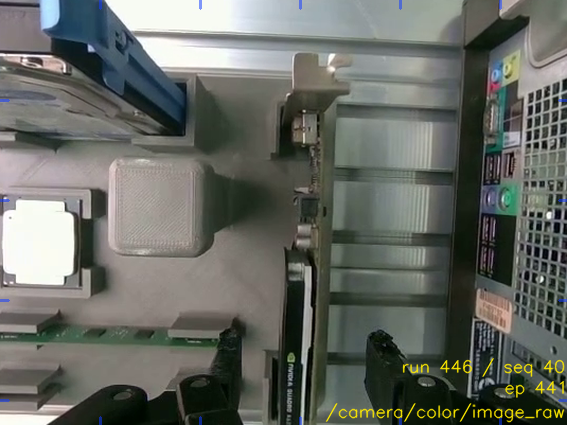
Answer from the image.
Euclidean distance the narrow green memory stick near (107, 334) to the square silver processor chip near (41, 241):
0.067 meters
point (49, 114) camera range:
0.176 meters
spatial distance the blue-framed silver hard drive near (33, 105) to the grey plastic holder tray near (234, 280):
0.147 meters
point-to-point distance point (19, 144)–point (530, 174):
0.273 meters
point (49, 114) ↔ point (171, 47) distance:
0.109 meters
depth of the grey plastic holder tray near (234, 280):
0.261 meters
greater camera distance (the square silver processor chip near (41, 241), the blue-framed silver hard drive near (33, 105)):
the square silver processor chip
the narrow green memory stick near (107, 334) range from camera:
0.247 meters
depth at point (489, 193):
0.239 meters
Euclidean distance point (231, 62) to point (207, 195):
0.166 meters
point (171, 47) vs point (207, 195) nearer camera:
point (207, 195)
